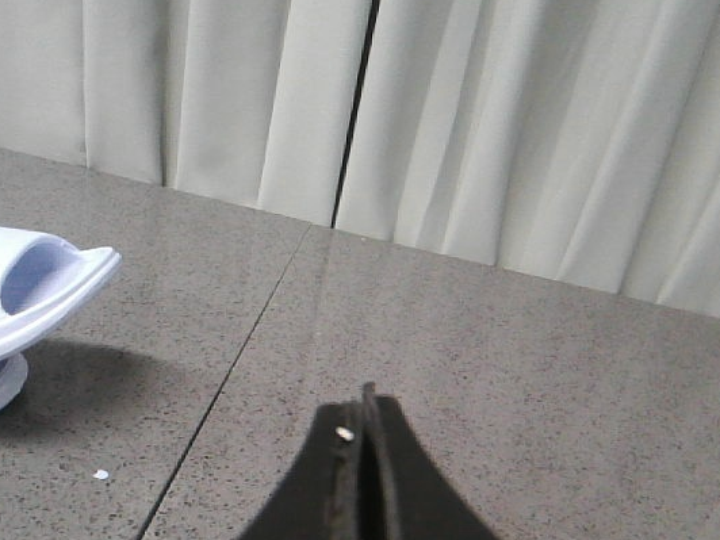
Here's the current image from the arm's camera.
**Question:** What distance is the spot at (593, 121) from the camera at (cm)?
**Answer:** It's roughly 68.9 centimeters from the lens.

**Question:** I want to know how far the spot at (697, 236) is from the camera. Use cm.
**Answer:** The spot at (697, 236) sits about 71.8 centimeters away.

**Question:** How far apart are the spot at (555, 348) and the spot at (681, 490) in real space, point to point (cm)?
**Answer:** It's about 17.2 centimeters.

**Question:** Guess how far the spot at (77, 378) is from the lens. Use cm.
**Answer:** I'd say 43.2 centimeters.

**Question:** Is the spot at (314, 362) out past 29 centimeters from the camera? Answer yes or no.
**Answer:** Yes.

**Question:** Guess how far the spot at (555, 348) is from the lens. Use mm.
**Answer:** About 607 millimeters.

